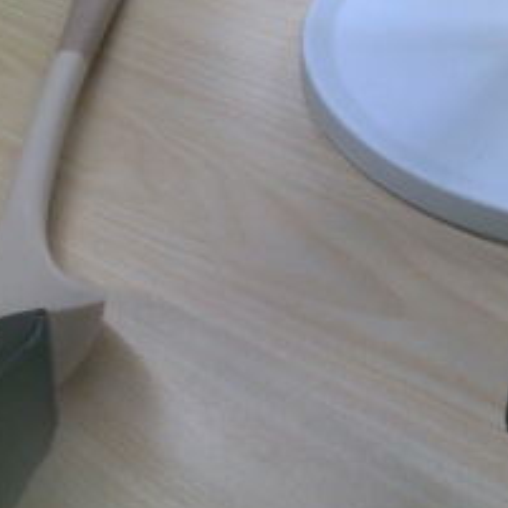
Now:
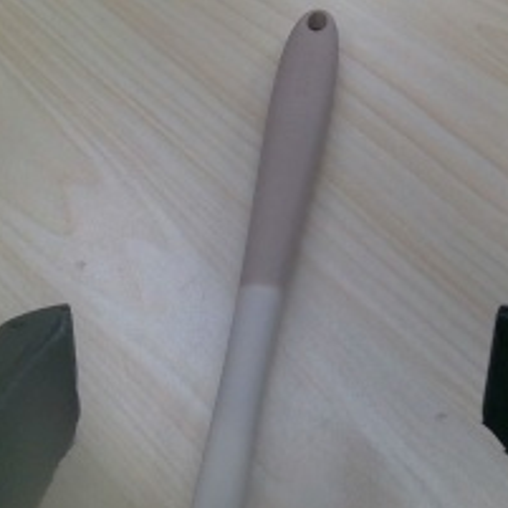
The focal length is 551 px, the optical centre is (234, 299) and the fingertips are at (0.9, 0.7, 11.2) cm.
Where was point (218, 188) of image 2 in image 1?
[48, 37]
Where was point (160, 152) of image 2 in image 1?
[7, 27]
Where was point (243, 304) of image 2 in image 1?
[57, 63]
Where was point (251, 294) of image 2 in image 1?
[63, 56]
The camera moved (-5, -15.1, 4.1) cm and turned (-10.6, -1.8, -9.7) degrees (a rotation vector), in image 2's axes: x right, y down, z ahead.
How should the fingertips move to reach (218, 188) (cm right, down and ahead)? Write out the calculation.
Same point in image 1: (48, 37)
Lens distortion: small
With the camera's turn undone = (48, 37) rotated by (10.6, 1.8, 9.7) degrees = (107, -129)
Parallax in y = -129 - 188 = -317 px
Pixels from centre = -129 - 299 = -428 px
Depth = (focal length × move down - pixels from centre × move ahead) / parallax = (551 × (-15.1) - (-428) × 4.1) / (-317) = (-8320.1 - (-1754.8)) / (-317) = -6565.3 / (-317) = 20.7 cm
Right of the camera = (x - centre x) × depth / focal length = (218 - 234) × 20.7 / 551 = -0.6 cm
Down from the camera = (y - centre y) × depth / focal length = (188 - 299) × 20.7 / 551 = -4.2 cm
From the fingertips = (right, down, depth) - fingertips = (-0.6, -4.2, 20.7) - (0.9, 0.7, 11.2) = (-1.5, -4.9, 9.5) cm
Would closing now pinch that exact spot? no
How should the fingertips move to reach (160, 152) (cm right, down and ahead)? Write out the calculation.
Same point in image 1: (7, 27)
Lens distortion: small
With the camera's turn undone = (7, 27) rotated by (10.6, 1.8, 9.7) degrees = (63, -149)
Parallax in y = -149 - 152 = -301 px
Pixels from centre = -149 - 299 = -448 px
Depth = (focal length × move down - pixels from centre × move ahead) / parallax = (551 × (-15.1) - (-448) × 4.1) / (-301) = (-8320.1 - (-1836.8)) / (-301) = -6483.3 / (-301) = 21.5 cm
Right of the camera = (x - centre x) × depth / focal length = (160 - 234) × 21.5 / 551 = -2.9 cm
Down from the camera = (y - centre y) × depth / focal length = (152 - 299) × 21.5 / 551 = -5.7 cm
From the fingertips = (right, down, depth) - fingertips = (-2.9, -5.7, 21.5) - (0.9, 0.7, 11.2) = (-3.8, -6.4, 10.3) cm
Would closing now pinch that exact spot? no
